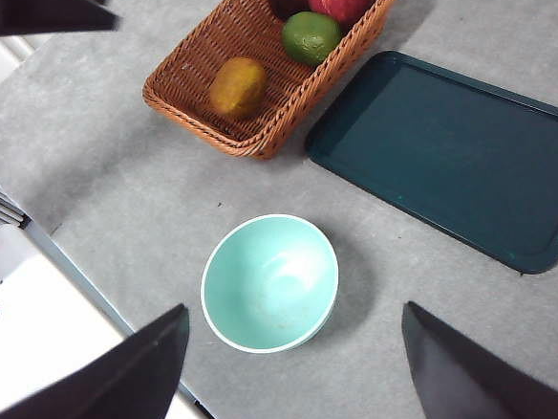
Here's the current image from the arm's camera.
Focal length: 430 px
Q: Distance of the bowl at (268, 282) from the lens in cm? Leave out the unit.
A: 40.8
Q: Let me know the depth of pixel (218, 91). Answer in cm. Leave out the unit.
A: 48.5
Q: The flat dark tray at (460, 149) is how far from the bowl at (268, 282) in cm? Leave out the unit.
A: 22.7
